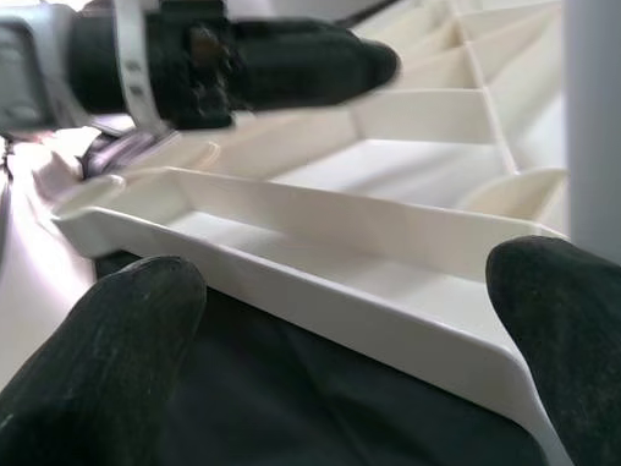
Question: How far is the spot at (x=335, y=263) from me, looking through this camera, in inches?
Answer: The depth is 8.8 inches.

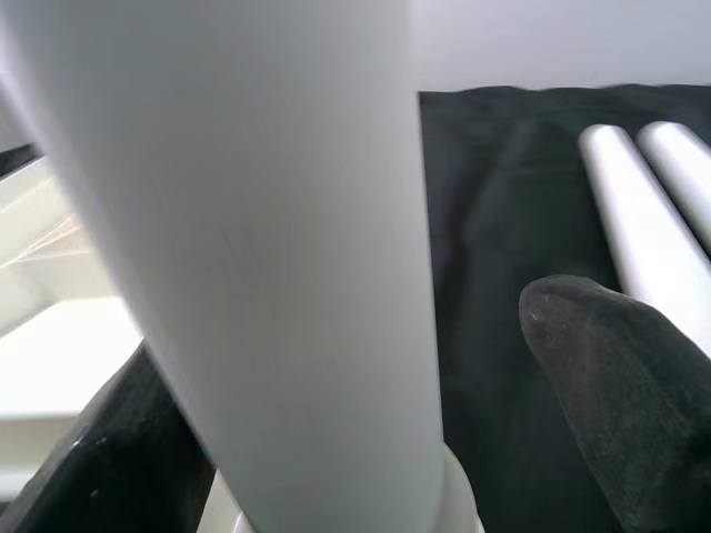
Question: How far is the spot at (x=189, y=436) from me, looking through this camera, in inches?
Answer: The depth is 2.6 inches.

